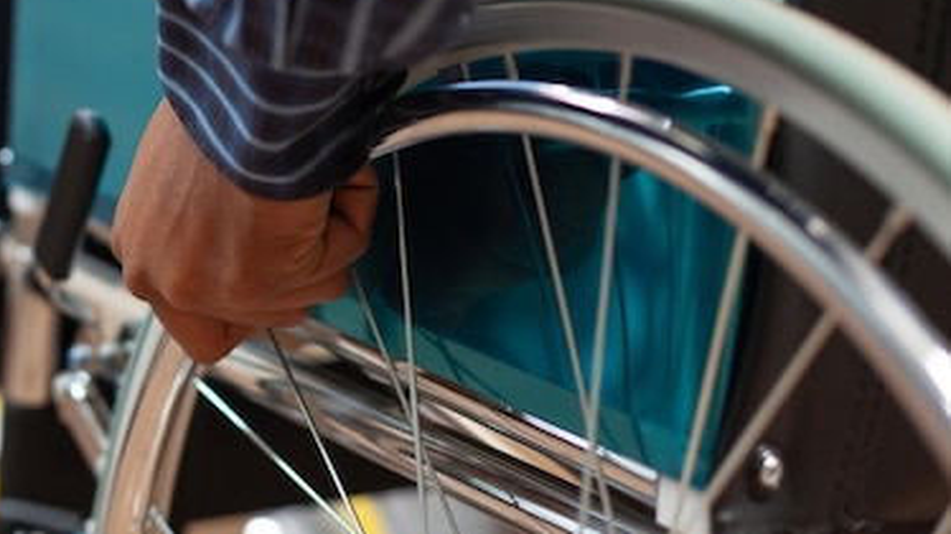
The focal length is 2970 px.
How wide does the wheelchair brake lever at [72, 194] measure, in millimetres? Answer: 22 mm
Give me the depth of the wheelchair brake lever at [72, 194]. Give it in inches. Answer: 59.5 in
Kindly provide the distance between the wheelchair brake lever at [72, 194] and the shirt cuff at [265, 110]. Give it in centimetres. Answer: 35.4 cm
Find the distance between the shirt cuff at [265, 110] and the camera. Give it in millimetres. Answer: 1173 mm
